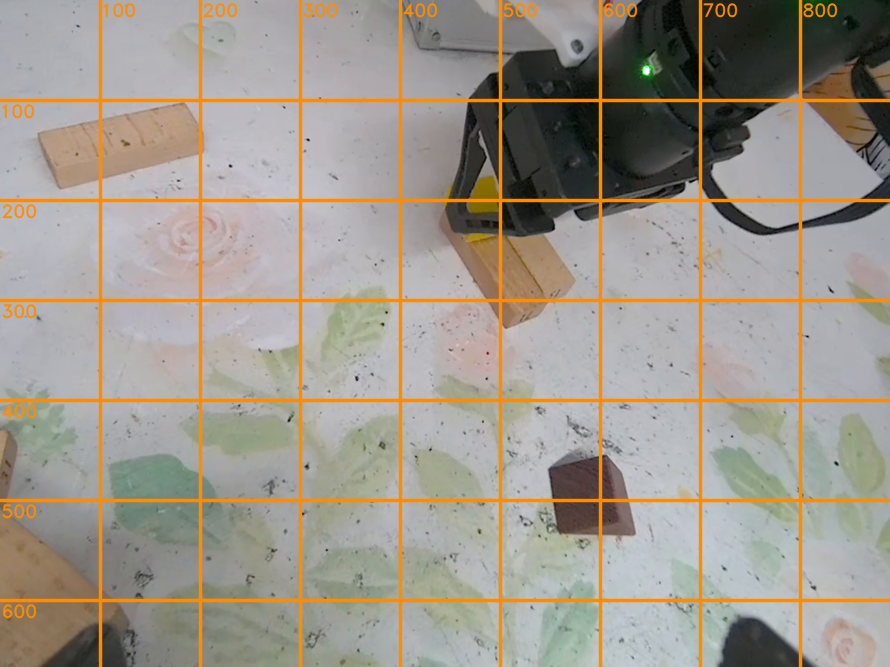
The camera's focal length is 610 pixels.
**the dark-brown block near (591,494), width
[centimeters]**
3.4

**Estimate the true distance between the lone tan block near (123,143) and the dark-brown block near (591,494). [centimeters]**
28.3

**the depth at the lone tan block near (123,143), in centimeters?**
31.6

